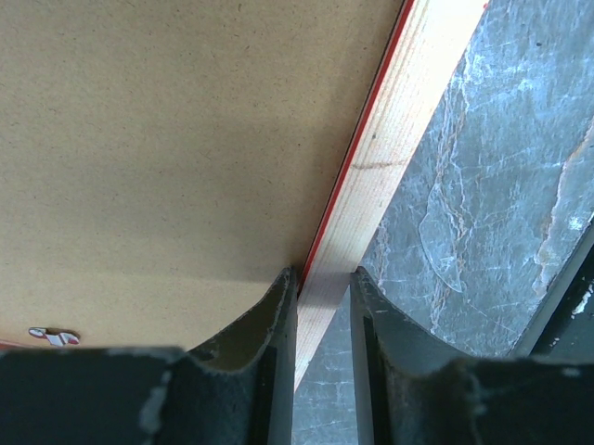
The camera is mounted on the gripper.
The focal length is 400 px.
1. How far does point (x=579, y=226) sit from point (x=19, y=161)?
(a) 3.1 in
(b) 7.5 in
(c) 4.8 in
(b)
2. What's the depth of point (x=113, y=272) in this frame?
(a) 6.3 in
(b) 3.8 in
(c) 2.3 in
(a)
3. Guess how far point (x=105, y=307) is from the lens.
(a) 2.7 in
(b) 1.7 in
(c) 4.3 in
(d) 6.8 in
(d)
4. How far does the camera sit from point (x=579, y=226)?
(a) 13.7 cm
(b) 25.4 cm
(a)
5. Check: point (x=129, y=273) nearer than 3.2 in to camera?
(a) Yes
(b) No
(b)
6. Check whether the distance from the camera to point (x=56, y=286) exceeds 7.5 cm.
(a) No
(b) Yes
(b)
